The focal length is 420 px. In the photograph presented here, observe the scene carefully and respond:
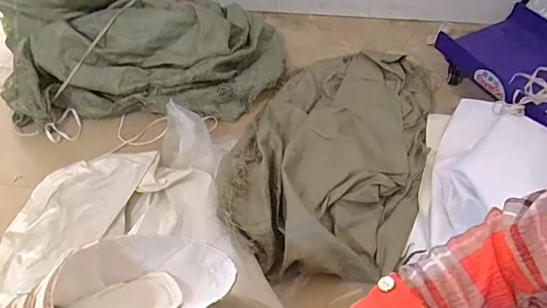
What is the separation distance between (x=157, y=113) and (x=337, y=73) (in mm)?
493

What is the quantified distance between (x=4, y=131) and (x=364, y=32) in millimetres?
1075

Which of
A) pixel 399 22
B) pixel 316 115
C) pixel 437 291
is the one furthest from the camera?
pixel 399 22

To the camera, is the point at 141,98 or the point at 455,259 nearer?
the point at 455,259

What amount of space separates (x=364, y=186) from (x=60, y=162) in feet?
2.424

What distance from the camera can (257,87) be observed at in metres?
1.109

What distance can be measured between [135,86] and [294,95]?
41.5 cm

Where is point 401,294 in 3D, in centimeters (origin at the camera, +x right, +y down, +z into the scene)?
(9.7, 10.5, 31.8)

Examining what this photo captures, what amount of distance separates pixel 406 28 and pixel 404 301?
48.53 inches

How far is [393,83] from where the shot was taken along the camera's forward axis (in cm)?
111.3

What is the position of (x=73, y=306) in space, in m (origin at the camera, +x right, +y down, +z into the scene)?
(-0.233, 0.177, 0.491)

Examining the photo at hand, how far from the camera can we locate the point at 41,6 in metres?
1.175

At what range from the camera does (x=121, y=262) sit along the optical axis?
51.5 cm

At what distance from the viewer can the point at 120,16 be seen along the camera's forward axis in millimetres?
1064

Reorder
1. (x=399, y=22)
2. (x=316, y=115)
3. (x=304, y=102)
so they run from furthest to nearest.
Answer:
1. (x=399, y=22)
2. (x=304, y=102)
3. (x=316, y=115)

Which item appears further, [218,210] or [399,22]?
[399,22]

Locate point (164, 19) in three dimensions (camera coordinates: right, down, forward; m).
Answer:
(-0.277, -0.341, 1.068)

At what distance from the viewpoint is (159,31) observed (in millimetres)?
1085

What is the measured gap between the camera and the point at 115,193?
887mm

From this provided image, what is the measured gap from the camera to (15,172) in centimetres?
103.1

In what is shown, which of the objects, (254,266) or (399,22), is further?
(399,22)

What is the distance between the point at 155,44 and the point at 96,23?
16.0 centimetres

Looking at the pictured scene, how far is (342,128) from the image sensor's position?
100.3 cm
